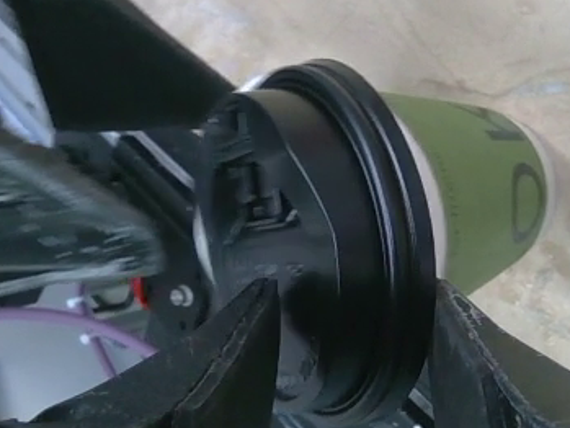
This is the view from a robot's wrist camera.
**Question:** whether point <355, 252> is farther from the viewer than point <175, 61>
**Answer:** no

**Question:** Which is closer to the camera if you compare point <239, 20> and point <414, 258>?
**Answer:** point <414, 258>

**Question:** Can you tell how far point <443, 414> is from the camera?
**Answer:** 4.4 in

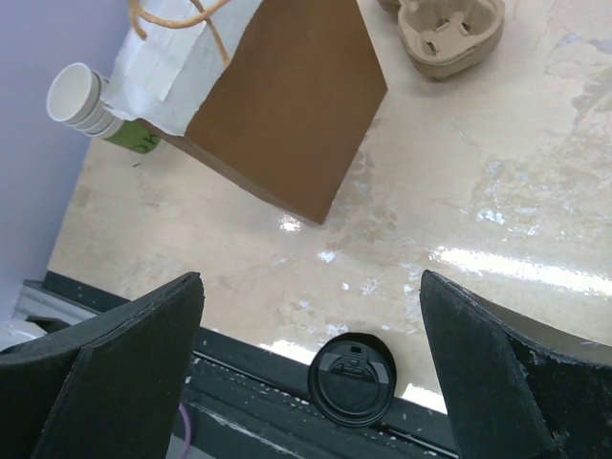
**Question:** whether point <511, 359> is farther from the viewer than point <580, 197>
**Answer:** no

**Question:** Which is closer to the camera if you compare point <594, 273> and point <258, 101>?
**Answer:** point <258, 101>

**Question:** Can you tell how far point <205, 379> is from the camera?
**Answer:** 20.6 in

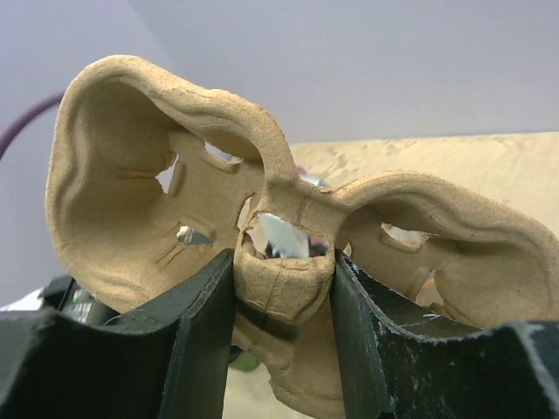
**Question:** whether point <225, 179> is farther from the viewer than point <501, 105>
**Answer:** no

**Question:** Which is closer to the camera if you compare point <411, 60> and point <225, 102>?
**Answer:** point <225, 102>

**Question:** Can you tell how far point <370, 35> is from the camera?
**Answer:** 25.9 in

